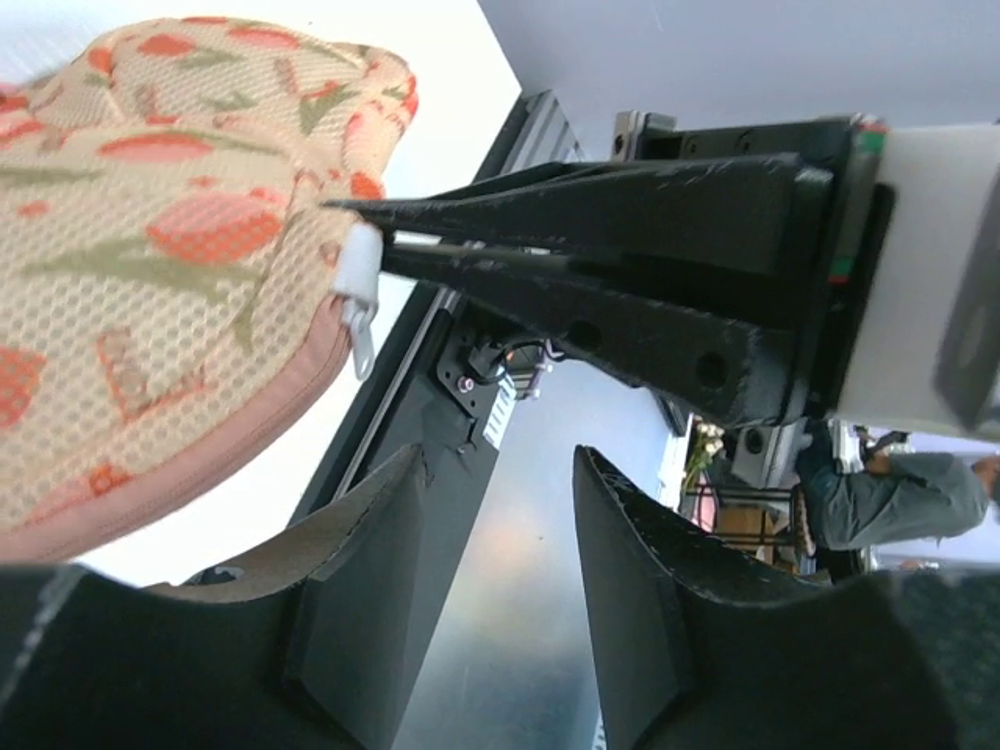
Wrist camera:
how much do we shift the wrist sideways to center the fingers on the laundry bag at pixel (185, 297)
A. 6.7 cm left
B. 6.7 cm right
A
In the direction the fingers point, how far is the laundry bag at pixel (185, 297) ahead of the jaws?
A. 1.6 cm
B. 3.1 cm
A
